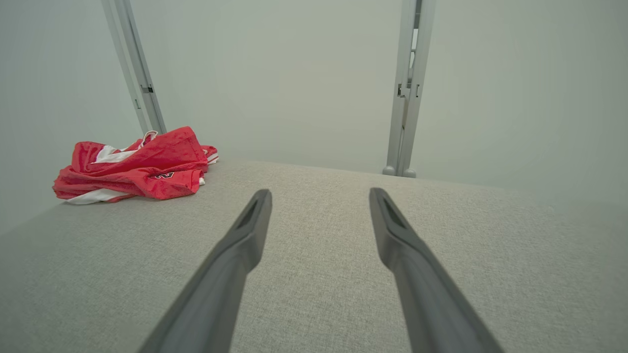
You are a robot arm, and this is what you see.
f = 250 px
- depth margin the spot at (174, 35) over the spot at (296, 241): 0.586 m
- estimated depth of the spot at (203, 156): 0.527 m
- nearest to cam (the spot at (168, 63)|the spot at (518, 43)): The spot at (518, 43)
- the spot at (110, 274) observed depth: 0.286 m
